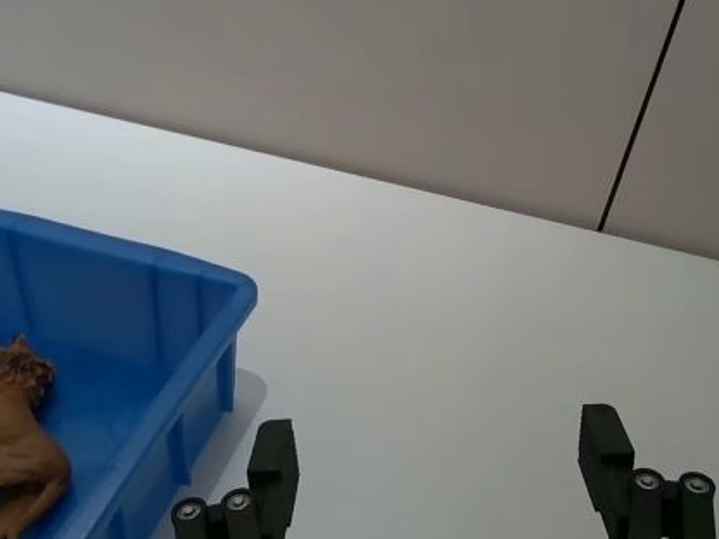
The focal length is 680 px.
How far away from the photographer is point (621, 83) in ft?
1.613

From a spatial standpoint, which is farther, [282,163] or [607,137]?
[282,163]

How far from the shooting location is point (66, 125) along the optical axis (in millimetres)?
576

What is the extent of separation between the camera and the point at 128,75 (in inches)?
23.09

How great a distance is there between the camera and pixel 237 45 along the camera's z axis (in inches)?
21.60

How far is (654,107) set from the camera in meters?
0.496

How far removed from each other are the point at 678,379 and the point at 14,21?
58.4cm

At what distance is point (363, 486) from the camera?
1.090 ft

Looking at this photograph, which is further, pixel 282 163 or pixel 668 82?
pixel 282 163

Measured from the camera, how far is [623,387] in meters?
0.407

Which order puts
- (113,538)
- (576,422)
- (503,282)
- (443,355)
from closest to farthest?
(113,538) < (576,422) < (443,355) < (503,282)

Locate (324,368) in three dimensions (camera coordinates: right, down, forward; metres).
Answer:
(-0.019, 0.056, 0.392)

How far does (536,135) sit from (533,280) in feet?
0.414

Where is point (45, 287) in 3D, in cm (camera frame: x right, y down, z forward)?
(-15.7, 0.9, 35.6)

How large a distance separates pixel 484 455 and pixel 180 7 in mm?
412

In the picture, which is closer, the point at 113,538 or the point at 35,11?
the point at 113,538

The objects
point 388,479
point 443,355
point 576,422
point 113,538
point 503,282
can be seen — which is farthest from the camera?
point 503,282

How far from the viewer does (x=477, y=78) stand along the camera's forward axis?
0.517 m

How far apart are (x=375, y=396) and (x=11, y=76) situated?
1.494 ft

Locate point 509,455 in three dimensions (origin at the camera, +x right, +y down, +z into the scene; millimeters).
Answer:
(79, 99, 357)

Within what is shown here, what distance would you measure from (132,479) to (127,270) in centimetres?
12.3

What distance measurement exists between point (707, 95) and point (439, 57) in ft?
0.662

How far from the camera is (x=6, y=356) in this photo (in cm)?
32.4
